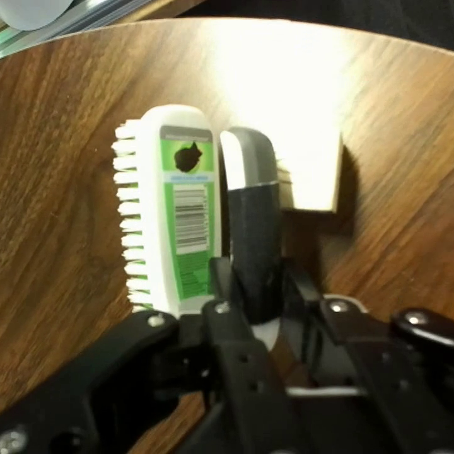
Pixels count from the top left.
What is the maximum extent of the barcoded green label?
[A] 0.065 m
[B] 0.030 m
Answer:
[A] 0.065 m
